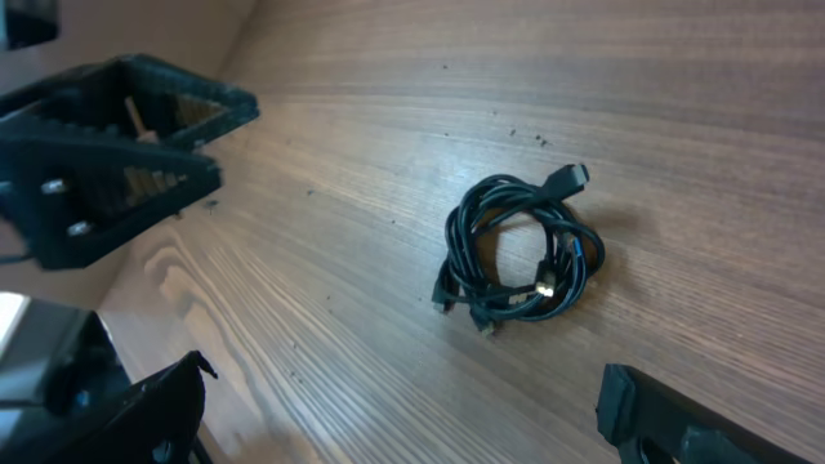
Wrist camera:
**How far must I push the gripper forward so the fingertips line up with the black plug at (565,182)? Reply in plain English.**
That'd be 20.7 centimetres.

